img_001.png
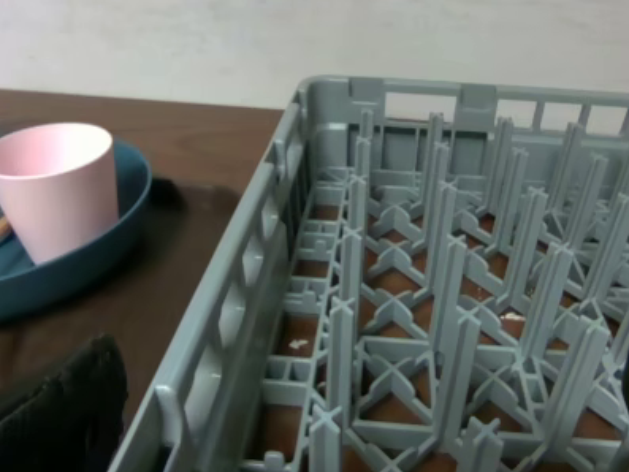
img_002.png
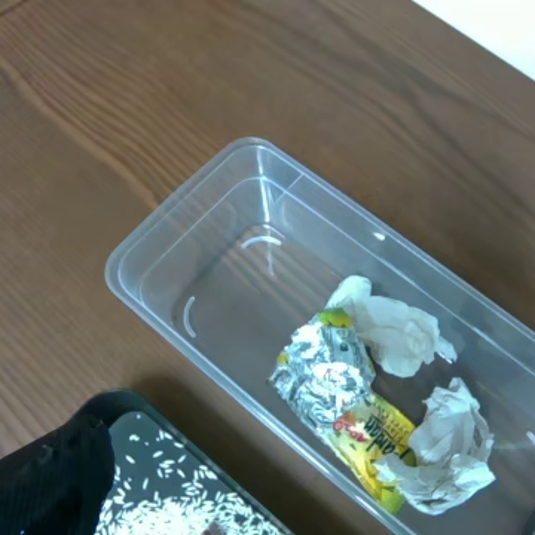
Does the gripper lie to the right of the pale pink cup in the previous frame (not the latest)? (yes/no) Yes.
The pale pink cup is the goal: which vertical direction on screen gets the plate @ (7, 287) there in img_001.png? Up.
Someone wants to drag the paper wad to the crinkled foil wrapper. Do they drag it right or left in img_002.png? Left.
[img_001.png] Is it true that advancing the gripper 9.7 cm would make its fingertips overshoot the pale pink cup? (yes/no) No.
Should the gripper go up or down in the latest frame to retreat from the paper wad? Up.
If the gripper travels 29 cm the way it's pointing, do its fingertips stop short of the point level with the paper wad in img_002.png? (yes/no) No.
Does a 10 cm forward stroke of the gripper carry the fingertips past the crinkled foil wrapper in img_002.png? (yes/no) No.
